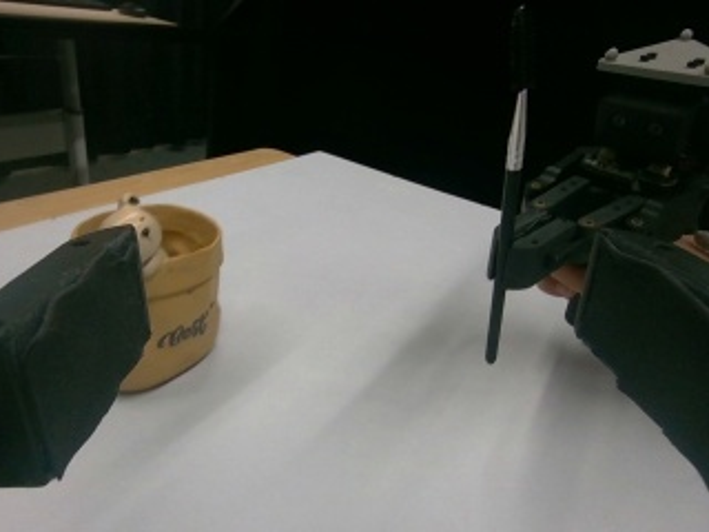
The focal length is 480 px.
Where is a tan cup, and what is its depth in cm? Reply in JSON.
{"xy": [182, 282], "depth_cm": 24.2}
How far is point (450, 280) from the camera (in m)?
0.42
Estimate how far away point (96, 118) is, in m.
2.23
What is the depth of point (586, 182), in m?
0.26
